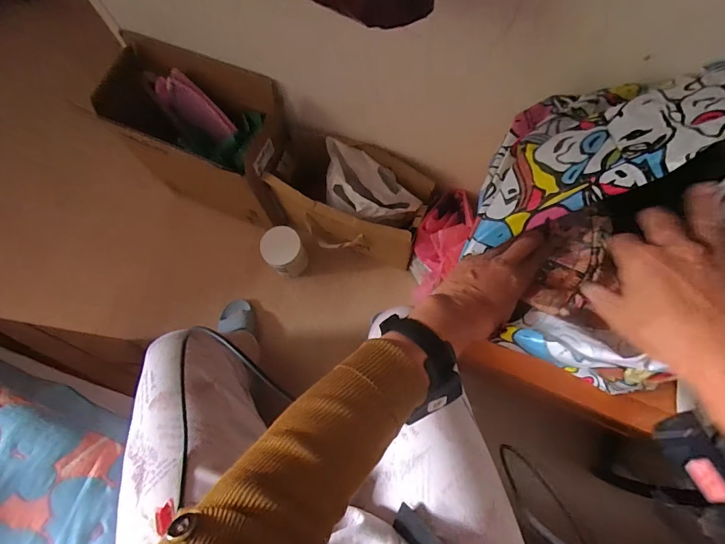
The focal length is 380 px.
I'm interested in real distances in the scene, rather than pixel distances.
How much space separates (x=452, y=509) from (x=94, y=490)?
394mm

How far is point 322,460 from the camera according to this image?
246 millimetres

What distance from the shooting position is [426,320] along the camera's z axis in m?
0.356

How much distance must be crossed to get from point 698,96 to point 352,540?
0.513 meters

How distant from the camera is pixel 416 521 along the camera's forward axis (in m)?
0.383

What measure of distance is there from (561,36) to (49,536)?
2.655 ft

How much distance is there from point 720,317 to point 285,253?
81.3 cm

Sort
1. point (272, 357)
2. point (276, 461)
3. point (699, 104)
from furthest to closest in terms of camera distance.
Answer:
1. point (272, 357)
2. point (699, 104)
3. point (276, 461)

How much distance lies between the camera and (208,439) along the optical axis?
423 mm

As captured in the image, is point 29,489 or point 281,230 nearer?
point 29,489

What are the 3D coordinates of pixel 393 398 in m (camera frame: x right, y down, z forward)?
(0.024, 0.098, 0.296)

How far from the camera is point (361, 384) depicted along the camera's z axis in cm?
29.0

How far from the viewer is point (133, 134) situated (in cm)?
92.3

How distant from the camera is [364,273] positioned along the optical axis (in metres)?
1.105

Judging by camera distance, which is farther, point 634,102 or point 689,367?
point 634,102

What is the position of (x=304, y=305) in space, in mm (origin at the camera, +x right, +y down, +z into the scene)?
(-160, 92, 1056)

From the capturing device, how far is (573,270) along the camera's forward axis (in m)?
0.414

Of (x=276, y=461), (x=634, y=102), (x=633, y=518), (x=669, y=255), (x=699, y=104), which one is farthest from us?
(x=633, y=518)

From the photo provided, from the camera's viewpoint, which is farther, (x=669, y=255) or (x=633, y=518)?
(x=633, y=518)

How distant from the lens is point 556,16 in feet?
1.431

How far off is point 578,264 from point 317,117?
0.645 m

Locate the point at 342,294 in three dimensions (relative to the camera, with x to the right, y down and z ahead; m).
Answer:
(-0.056, 0.062, 1.067)

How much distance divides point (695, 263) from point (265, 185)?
2.584ft
